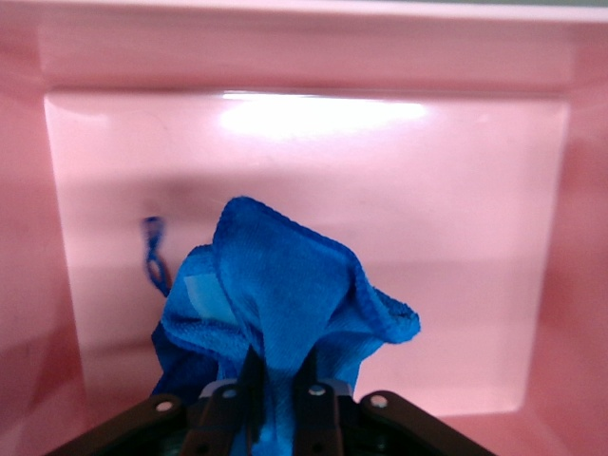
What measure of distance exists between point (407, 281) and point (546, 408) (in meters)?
0.125

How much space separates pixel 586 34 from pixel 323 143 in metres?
0.122

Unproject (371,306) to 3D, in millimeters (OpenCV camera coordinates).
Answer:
(26, 30, 145)

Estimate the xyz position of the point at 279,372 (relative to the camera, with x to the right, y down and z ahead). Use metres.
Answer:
(-0.009, 0.051, 0.131)

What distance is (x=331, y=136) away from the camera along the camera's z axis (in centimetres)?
20.8

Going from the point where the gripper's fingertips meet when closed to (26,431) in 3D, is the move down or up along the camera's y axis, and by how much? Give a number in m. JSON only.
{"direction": "down", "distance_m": 0.047}

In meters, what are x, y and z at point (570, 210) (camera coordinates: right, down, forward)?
(0.153, -0.011, 0.211)

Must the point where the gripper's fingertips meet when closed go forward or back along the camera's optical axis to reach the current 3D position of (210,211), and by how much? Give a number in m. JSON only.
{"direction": "forward", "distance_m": 0.049}

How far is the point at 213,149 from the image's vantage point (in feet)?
0.670

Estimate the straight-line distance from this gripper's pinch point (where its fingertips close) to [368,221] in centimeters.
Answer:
9.9

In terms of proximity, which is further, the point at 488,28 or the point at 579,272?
the point at 579,272

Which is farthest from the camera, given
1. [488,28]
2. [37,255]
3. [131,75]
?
[37,255]

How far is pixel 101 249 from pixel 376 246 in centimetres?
16.4

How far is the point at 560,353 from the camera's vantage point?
22.4 centimetres

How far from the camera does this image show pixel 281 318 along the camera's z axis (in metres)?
0.139

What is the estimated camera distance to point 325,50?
0.468 feet

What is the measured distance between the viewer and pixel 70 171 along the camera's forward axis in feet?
0.664

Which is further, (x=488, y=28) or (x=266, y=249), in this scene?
(x=266, y=249)

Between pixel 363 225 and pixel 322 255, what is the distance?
0.259 ft

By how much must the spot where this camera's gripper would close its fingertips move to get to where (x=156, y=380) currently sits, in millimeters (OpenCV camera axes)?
(-87, 38, 73)

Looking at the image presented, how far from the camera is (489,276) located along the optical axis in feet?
0.775

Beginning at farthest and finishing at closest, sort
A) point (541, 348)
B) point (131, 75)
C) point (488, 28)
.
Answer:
1. point (541, 348)
2. point (131, 75)
3. point (488, 28)

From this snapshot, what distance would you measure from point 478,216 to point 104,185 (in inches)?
8.71

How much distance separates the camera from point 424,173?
0.713 feet

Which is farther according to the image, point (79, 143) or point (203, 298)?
point (79, 143)

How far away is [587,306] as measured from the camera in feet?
0.671

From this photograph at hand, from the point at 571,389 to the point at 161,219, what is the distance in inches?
10.34
